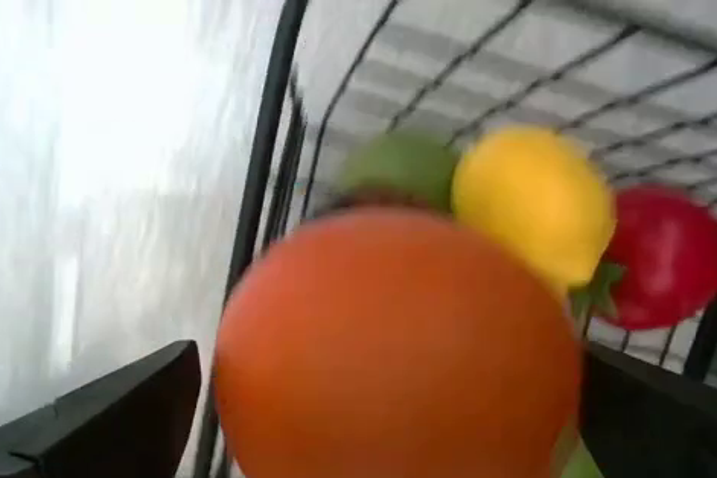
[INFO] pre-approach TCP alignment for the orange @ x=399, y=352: right 0.00 meters, up 0.01 meters
